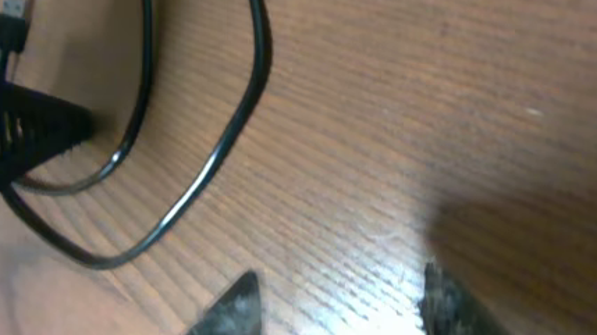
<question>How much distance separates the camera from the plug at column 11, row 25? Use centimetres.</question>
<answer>28.0 centimetres from the camera.</answer>
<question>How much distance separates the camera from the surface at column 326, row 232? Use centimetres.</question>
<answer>15.2 centimetres from the camera.</answer>
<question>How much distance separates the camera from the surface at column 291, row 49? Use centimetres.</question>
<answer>17.1 centimetres from the camera.</answer>
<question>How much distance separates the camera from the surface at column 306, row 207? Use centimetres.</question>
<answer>15.8 centimetres from the camera.</answer>
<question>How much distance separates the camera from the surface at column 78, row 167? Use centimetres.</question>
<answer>23.6 centimetres from the camera.</answer>
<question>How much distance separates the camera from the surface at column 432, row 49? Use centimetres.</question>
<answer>14.0 centimetres from the camera.</answer>
